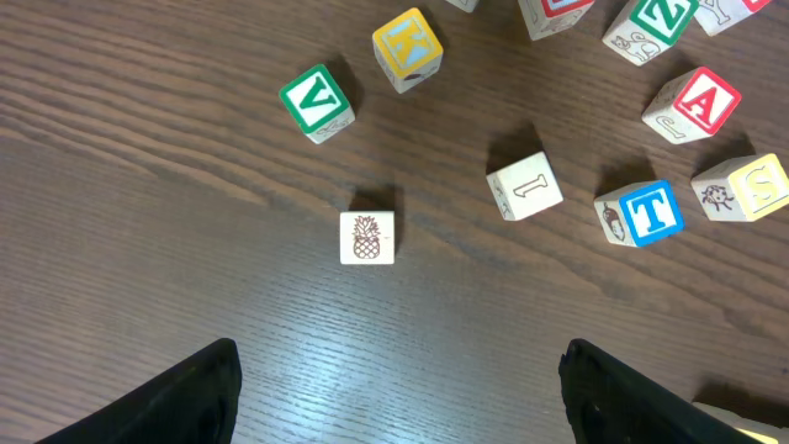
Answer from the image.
The width of the green-lettered cube @ (313,98) is 1.2 inches.
The physical width of the pineapple block @ (365,226) comes out to 1.2 inches.
Along the camera's viewing axis, the green-lettered cube @ (313,98) is 8.8 inches out.
